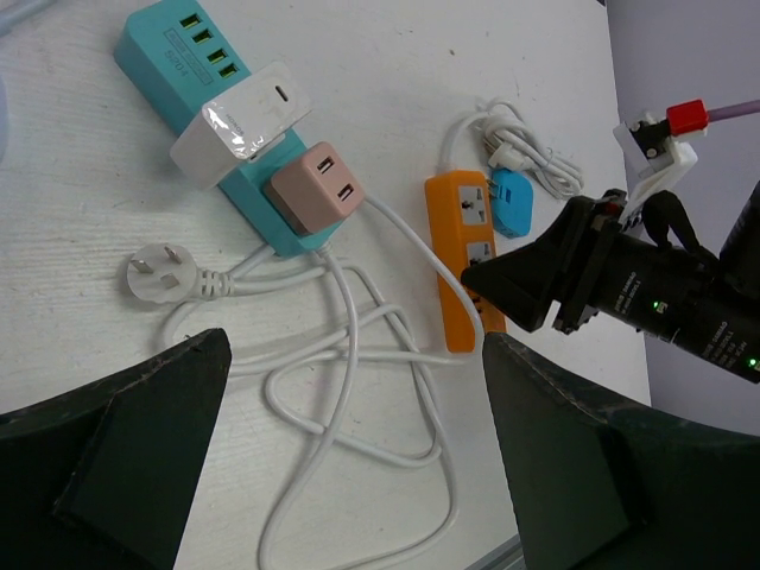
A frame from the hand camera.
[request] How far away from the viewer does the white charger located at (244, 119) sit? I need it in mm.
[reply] 211 millimetres
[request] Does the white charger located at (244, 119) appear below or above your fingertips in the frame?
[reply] above
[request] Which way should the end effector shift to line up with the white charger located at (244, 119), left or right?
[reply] left
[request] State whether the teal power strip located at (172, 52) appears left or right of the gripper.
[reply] left
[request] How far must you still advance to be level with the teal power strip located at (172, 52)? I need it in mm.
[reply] 176 millimetres
